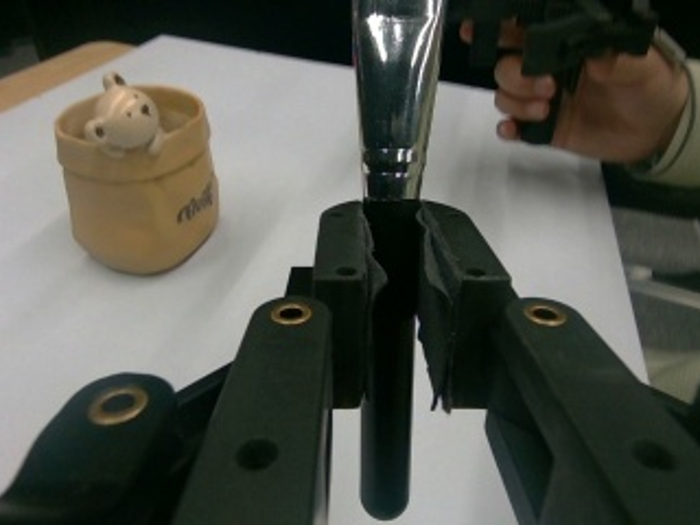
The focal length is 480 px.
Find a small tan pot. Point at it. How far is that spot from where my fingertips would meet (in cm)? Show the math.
Where the fingertips would meet: at (399, 271), depth ≈ 11.2 cm
Small tan pot: at (143, 195), depth ≈ 23.9 cm
Ahead = object depth − fingertip depth = 23.9 − 11.2 = 12.7 cm
Right of the fingertips ≈ -11.8 cm
Down from the fingertips ≈ -3.6 cm
Distance = √(ahead² + right² + down²) = √(12.7² + (-11.8)² + (-3.6)²) = 17.7 cm
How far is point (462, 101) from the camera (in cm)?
50.4
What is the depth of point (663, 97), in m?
0.304
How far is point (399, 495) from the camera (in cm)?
10.4
